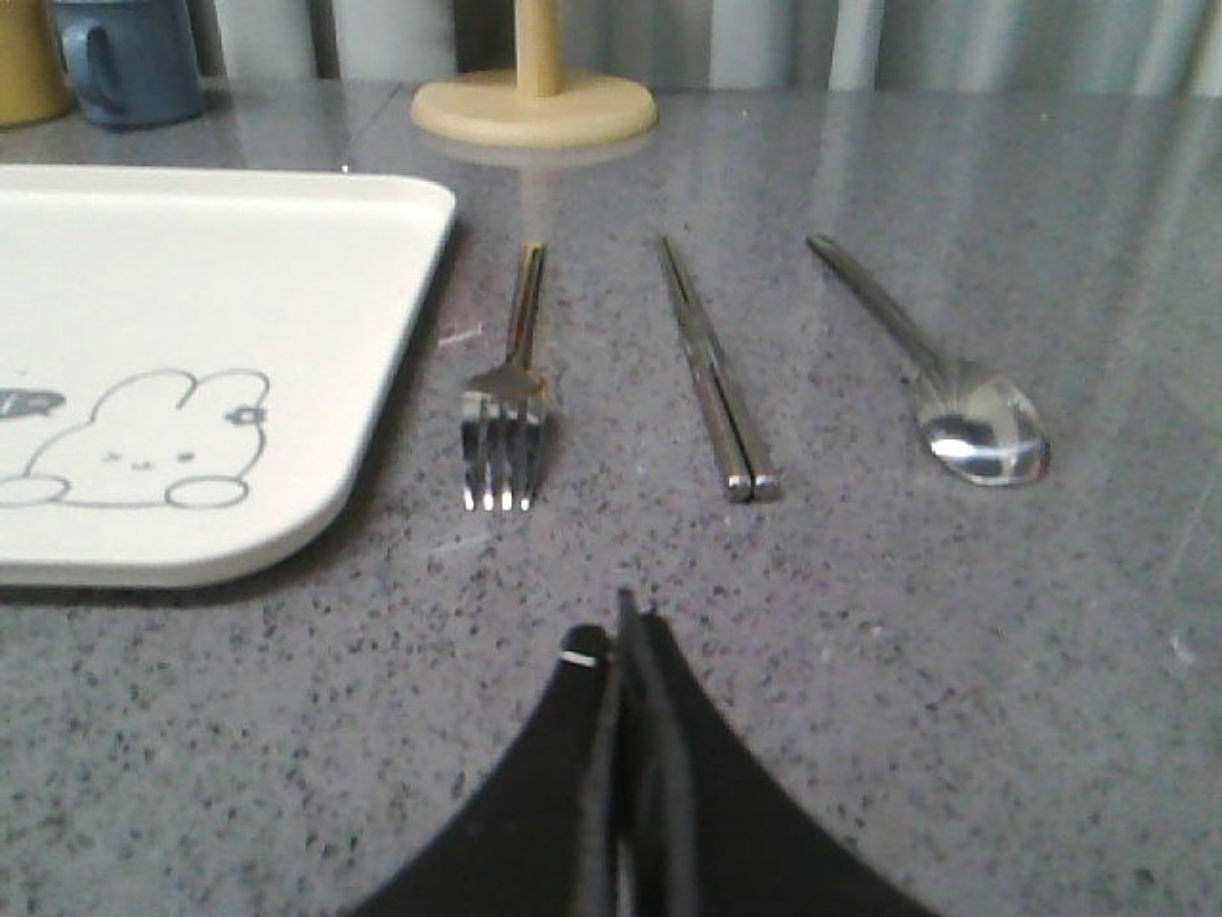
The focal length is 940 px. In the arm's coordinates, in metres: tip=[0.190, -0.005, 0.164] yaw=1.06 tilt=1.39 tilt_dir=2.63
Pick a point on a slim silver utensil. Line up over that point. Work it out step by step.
Slim silver utensil: pixel (978, 421)
Going straight down, the gripper lands: below the image
Gap right in the image ≈ 0.104 m
Gap up in the image ≈ 0.159 m
Image right, in the arm's axes = (cos(yaw), sin(yaw)) = (cos(1.06), sin(1.06)) = (0.489, 0.872)
Image up, in the arm's axes = (-sin(yaw), cos(yaw)) = (-0.872, 0.489)
Move = gap right × image right + gap up × image up = 0.104 × (0.489, 0.872) + 0.159 × (-0.872, 0.489) = (-0.088, 0.168) m
Goal = tip + move = (0.190, -0.005) + (-0.088, 0.168) = (0.102, 0.163) m
Distance to move = √((-0.088)² + 0.168²) = 0.190 m
Lined up to begin with (within 0.02 m)? 0.190 ≥ 0.02, so no
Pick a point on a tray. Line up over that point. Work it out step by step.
Tray: pixel (210, 323)
Going straight down, the gripper lands: below the image
Gap right in the image ≈ -0.142 m
Gap up in the image ≈ 0.216 m
Image right, in the arm's axes = (cos(yaw), sin(yaw)) = (cos(1.06), sin(1.06)) = (0.489, 0.872)
Image up, in the arm's axes = (-sin(yaw), cos(yaw)) = (-0.872, 0.489)
Move = gap right × image right + gap up × image up = -0.142 × (0.489, 0.872) + 0.216 × (-0.872, 0.489) = (-0.258, -0.018) m
Goal = tip + move = (0.190, -0.005) + (-0.258, -0.018) = (-0.068, -0.023) m
Distance to move = √((-0.258)² + (-0.018)²) = 0.259 m
Lined up to begin with (within 0.02 m)? 0.259 ≥ 0.02, so no
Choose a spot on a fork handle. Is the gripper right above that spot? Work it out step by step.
Fork handle: pixel (524, 314)
Going straight down, the gripper lands: below the image
Gap right in the image ≈ -0.035 m
Gap up in the image ≈ 0.230 m
Image right, in the arm's axes = (cos(yaw), sin(yaw)) = (cos(1.06), sin(1.06)) = (0.489, 0.872)
Image up, in the arm's axes = (-sin(yaw), cos(yaw)) = (-0.872, 0.489)
Move = gap right × image right + gap up × image up = -0.035 × (0.489, 0.872) + 0.230 × (-0.872, 0.489) = (-0.218, 0.082) m
Goal = tip + move = (0.190, -0.005) + (-0.218, 0.082) = (-0.028, 0.077) m
Distance to move = √((-0.218)² + 0.082²) = 0.233 m
Lined up (within 0.02 m)? 0.233 ≥ 0.02, so no
